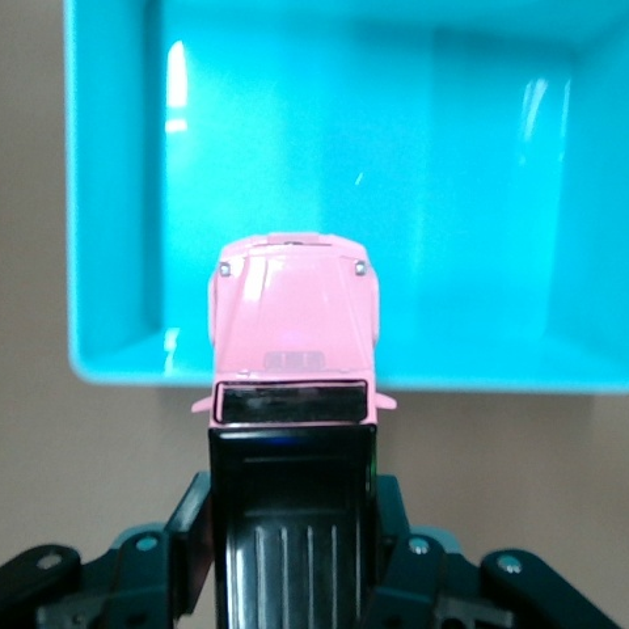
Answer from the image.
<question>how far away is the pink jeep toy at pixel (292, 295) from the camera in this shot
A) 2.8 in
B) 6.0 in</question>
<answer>B)</answer>
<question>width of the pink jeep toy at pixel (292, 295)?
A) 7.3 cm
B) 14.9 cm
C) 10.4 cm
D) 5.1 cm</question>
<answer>D)</answer>
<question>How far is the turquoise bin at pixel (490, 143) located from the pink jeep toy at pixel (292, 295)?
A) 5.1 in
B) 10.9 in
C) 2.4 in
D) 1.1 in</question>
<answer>B)</answer>
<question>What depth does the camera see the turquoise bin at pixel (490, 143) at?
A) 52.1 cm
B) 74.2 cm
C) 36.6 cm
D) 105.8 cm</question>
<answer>C)</answer>
